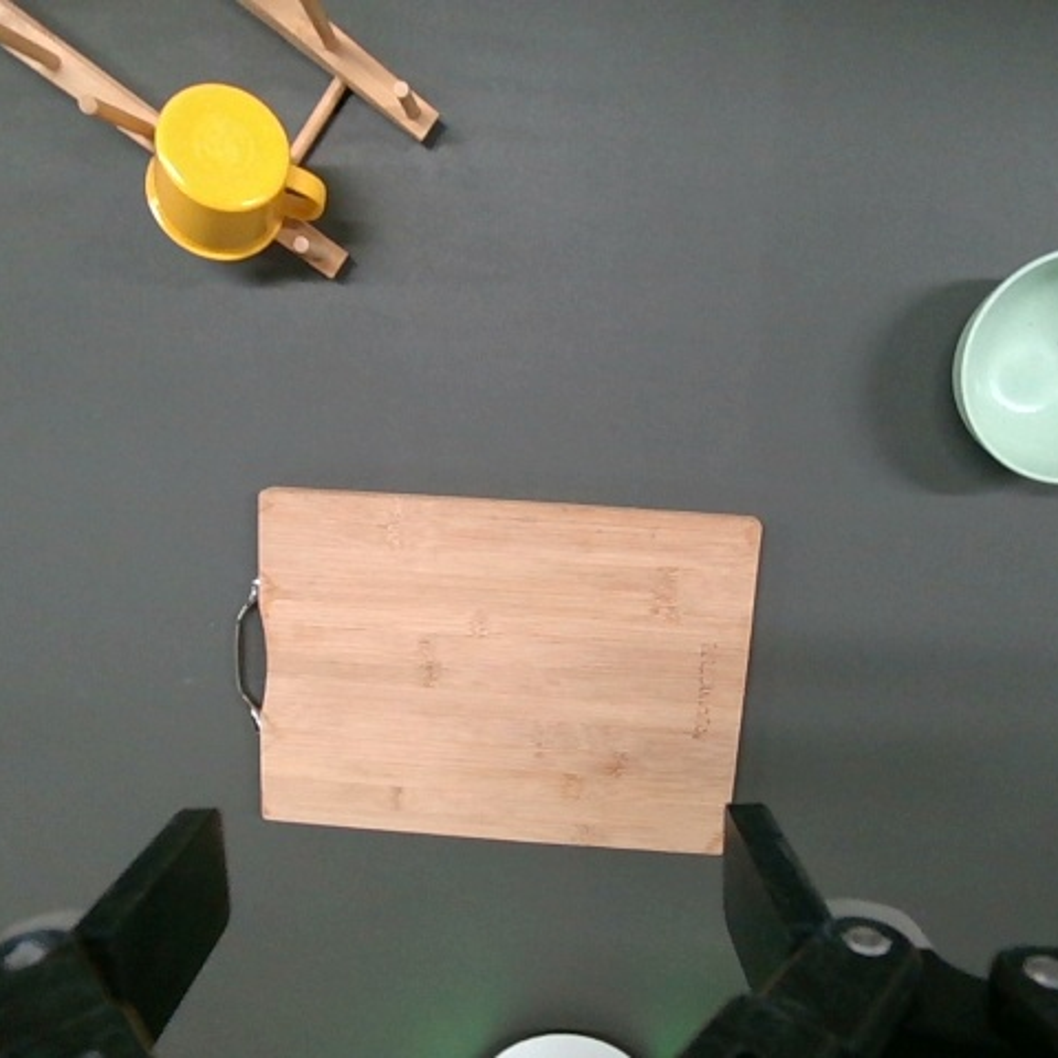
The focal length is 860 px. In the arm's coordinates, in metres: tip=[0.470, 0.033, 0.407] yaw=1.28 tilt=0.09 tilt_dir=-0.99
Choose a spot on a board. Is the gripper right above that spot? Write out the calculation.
Board: at (503, 666)
Spot straight below the gripper: (552, 535)
Error right in the picture ≈ -0.035 m
Error up in the picture ≈ -0.090 m
Picture right, in the arm's axes = (cos(yaw), sin(yaw)) = (cos(1.28), sin(1.28)) = (0.287, 0.958)
Picture up, in the arm's axes = (-sin(yaw), cos(yaw)) = (-0.958, 0.287)
Move = error right × picture right + error up × picture up = -0.035 × (0.287, 0.958) + (-0.090) × (-0.958, 0.287) = (0.076, -0.059) m
Goal = tip + move = (0.470, 0.033) + (0.076, -0.059) = (0.546, -0.026) m
Distance to move = √(0.076² + (-0.059)²) = 0.096 m
Lined up (within 0.02 m)? 0.096 ≥ 0.02, so no
